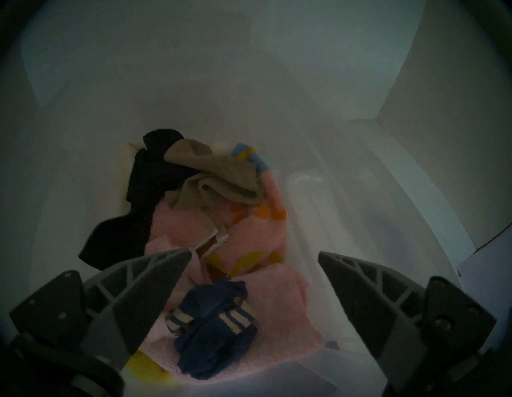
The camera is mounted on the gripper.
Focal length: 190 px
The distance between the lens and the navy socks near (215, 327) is 16.3 cm.
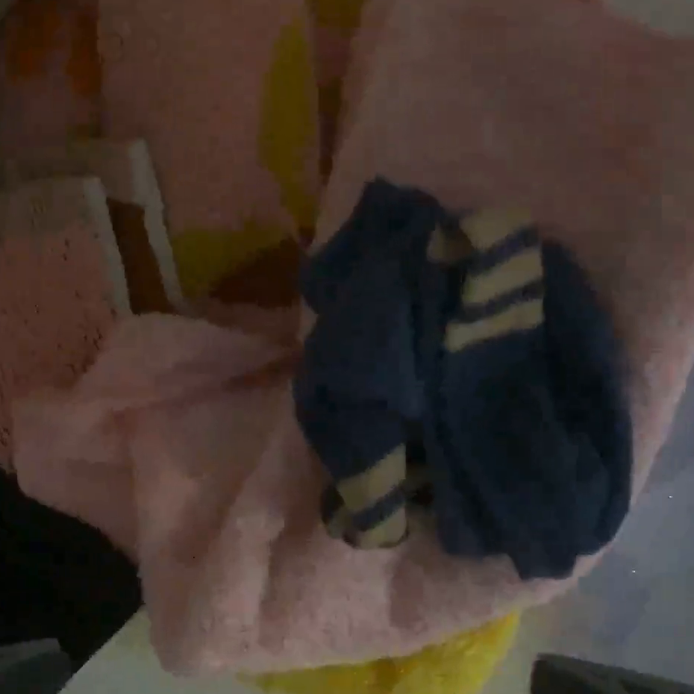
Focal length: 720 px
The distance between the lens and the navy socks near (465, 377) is 16.4 cm.
